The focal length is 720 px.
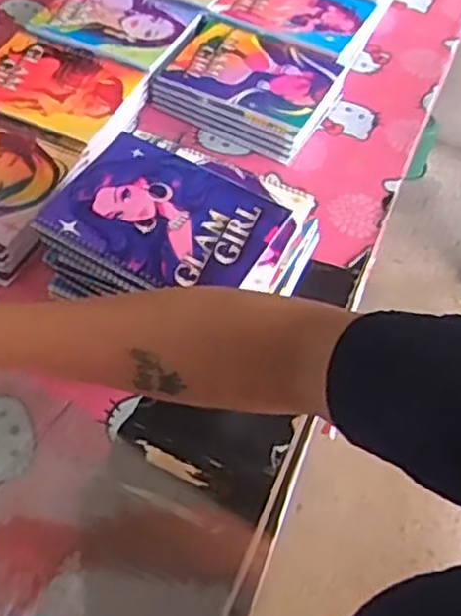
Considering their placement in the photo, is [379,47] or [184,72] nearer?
[184,72]

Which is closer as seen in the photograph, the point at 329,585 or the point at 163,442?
the point at 163,442

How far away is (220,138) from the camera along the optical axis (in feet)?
2.949

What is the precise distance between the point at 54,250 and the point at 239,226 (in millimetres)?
175

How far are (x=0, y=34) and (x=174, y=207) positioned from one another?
1.743ft

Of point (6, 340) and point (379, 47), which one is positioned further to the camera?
point (379, 47)

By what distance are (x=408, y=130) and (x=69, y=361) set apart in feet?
2.194

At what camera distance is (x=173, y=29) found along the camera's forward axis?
3.141 ft

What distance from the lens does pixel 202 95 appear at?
88.8 centimetres

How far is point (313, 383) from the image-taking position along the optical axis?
445 millimetres

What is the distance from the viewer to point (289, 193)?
69.8cm

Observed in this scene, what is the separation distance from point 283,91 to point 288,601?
101.5cm

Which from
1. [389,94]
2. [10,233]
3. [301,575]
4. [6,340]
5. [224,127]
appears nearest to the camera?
[6,340]

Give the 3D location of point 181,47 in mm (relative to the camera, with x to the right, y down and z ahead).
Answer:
(-67, -359, 955)

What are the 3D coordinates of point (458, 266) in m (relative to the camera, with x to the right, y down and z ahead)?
(0.644, -0.125, 2.112)

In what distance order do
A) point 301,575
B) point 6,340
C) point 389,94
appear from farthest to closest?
1. point 301,575
2. point 389,94
3. point 6,340

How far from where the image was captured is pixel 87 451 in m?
0.658

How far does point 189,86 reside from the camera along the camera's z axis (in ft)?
2.939

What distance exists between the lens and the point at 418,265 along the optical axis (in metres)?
2.084

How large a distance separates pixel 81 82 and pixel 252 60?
231 mm

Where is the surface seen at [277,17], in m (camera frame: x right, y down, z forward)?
(0.069, -0.415, 0.994)

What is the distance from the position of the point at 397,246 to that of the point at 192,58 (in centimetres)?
131.6

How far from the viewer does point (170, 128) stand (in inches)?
36.09
